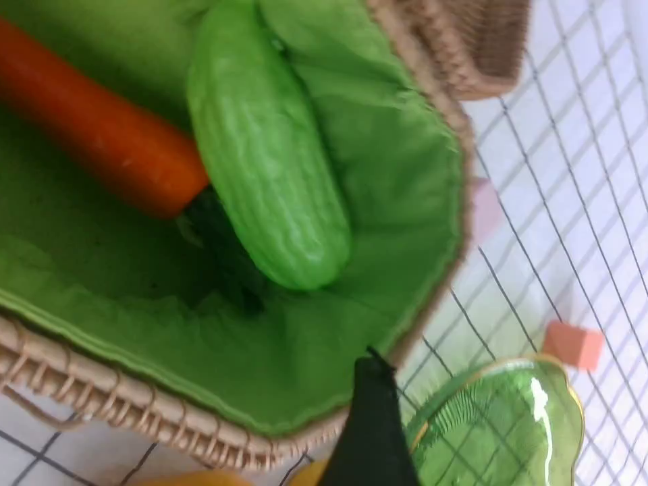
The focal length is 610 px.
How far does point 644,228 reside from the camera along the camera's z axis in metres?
0.61

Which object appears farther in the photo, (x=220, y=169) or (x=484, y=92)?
(x=484, y=92)

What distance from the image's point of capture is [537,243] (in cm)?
50.2

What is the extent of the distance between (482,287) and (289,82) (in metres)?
0.29

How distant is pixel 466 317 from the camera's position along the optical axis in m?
0.47

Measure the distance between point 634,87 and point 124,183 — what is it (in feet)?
1.51

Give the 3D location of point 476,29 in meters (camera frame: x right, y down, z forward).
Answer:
(0.074, -0.104, 0.301)

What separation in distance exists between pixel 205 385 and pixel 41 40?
15.3 cm

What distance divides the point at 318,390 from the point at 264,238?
6.6 cm

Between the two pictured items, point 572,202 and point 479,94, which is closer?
point 479,94

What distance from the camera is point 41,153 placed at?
256mm

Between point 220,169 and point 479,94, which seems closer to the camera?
point 220,169

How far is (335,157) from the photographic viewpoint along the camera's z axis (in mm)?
263

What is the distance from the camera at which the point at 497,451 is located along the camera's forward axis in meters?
0.55

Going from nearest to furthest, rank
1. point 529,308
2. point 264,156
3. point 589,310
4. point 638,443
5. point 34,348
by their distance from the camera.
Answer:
point 34,348 → point 264,156 → point 529,308 → point 589,310 → point 638,443

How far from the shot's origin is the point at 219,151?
23.6cm

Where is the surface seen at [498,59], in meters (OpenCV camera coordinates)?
(0.081, -0.085, 0.288)

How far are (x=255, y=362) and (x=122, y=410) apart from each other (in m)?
0.09

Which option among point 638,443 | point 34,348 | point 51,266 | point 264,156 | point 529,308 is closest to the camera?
point 34,348

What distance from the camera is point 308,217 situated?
9.85 inches

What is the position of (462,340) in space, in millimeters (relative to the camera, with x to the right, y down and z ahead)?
(106, 75, 471)

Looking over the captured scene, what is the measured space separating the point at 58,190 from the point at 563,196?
0.40 meters

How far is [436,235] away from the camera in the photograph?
10.00 inches
